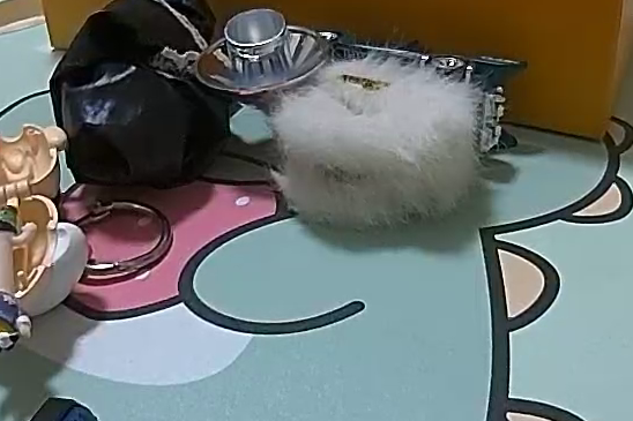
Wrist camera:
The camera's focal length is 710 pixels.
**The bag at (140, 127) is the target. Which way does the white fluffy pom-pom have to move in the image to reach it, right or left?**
left

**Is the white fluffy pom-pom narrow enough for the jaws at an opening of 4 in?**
yes

